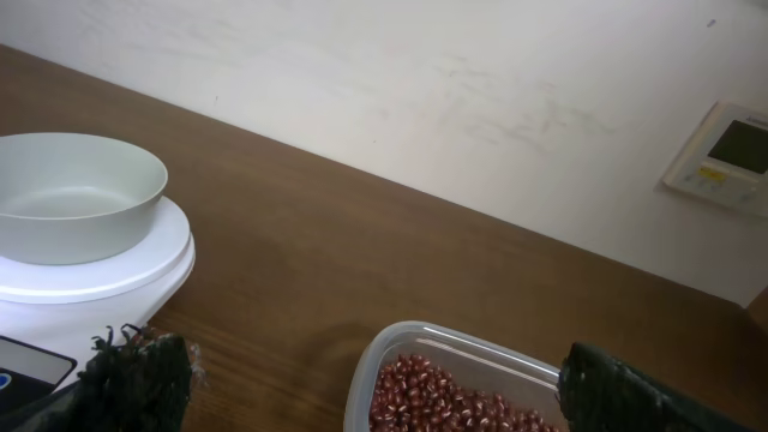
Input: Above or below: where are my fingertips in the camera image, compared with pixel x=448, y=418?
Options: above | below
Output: above
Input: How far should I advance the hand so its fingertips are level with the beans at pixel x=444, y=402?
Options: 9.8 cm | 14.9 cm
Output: 9.8 cm
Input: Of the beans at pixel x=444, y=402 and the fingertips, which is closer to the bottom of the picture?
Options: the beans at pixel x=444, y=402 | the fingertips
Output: the beans at pixel x=444, y=402
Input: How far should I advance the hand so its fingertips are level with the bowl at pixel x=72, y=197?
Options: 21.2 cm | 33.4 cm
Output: 21.2 cm
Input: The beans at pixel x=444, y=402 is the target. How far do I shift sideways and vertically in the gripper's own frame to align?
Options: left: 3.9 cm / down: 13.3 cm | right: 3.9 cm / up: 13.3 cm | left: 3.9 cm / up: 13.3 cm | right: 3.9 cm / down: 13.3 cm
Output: right: 3.9 cm / down: 13.3 cm
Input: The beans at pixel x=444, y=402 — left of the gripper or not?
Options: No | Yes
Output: No
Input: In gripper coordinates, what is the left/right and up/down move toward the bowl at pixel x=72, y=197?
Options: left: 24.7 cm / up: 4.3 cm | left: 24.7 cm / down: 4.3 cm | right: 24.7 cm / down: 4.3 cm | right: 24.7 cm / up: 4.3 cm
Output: left: 24.7 cm / down: 4.3 cm
